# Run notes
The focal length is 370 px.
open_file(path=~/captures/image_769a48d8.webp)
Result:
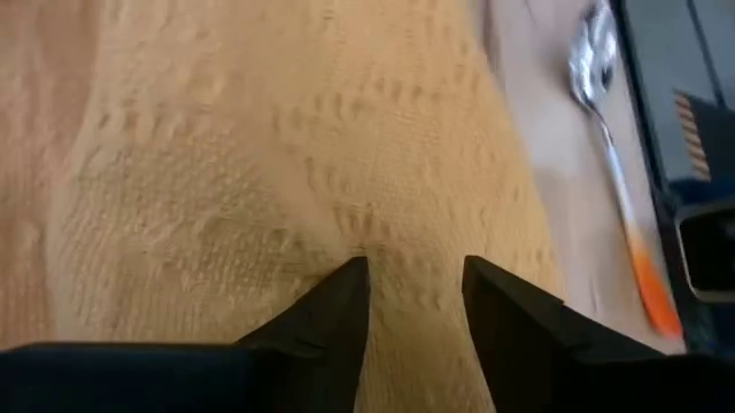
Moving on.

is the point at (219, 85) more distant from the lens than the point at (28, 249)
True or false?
True.
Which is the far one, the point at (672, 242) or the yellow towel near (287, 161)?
point at (672, 242)
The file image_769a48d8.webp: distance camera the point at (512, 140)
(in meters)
0.177
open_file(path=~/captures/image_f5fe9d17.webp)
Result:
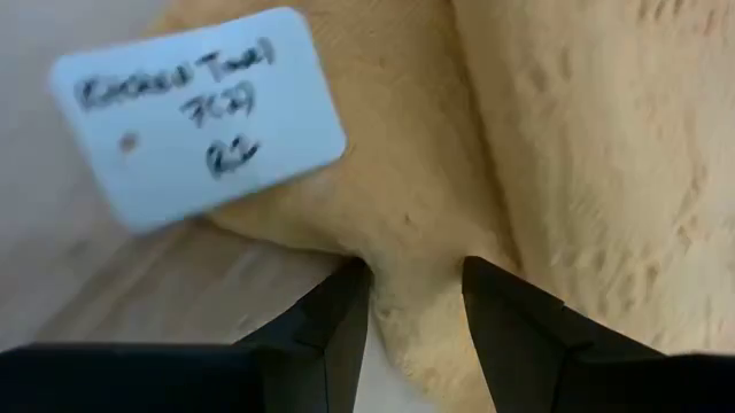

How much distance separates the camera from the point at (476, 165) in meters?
0.114
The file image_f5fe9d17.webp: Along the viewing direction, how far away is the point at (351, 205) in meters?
0.100
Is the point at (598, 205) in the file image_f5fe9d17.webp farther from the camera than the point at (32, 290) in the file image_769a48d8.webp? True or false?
True.
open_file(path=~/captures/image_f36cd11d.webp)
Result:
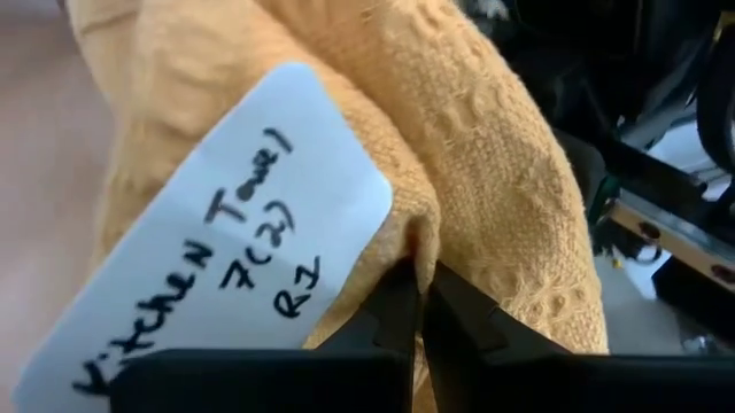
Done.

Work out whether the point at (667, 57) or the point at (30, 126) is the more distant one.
point at (30, 126)
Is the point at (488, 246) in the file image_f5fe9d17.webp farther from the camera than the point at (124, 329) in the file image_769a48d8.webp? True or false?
True.
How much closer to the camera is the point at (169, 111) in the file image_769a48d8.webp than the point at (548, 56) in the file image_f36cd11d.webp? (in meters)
0.027
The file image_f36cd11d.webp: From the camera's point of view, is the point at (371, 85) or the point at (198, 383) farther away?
point at (371, 85)
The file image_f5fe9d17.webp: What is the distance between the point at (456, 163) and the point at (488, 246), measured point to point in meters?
0.028
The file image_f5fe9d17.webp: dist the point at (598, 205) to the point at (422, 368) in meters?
0.075
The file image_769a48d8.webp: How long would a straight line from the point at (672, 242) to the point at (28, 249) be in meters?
0.265
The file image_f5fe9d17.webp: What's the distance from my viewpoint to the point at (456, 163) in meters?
0.113
